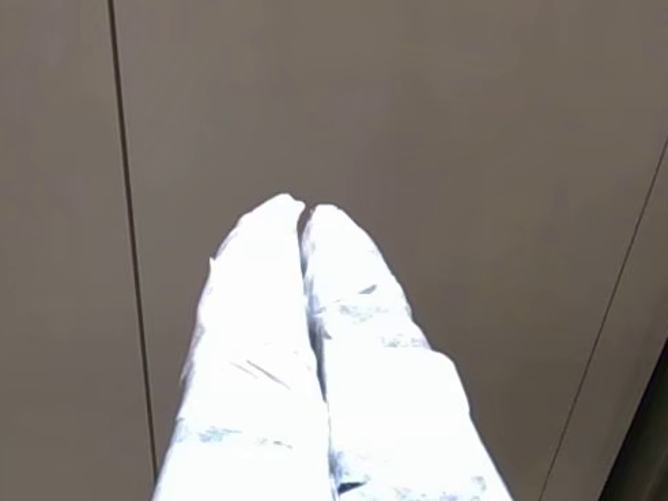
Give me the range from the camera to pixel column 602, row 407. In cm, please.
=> 97.6 cm
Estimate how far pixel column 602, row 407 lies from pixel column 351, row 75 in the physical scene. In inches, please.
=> 18.5 in
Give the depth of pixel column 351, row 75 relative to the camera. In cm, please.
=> 72.8 cm
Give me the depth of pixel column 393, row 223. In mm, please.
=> 818 mm
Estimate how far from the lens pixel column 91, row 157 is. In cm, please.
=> 76.4 cm
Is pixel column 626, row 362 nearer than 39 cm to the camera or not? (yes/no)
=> no
